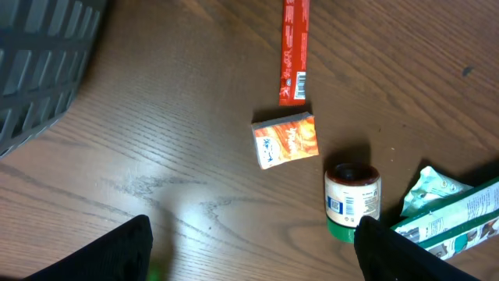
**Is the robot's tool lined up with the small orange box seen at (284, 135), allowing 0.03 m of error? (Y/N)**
N

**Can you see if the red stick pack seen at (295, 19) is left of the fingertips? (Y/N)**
N

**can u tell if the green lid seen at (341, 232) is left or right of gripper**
right

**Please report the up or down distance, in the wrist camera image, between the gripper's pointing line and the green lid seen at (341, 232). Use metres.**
0.174 m down

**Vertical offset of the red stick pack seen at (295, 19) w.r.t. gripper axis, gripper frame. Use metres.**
0.070 m up

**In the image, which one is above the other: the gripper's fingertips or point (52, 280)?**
the gripper's fingertips

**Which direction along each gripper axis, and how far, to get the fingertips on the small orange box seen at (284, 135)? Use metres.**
0.039 m right, 0.051 m down, 0.195 m forward

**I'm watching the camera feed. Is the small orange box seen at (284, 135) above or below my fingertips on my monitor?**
above

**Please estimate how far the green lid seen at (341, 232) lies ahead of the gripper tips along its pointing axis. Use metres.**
about 0.166 m

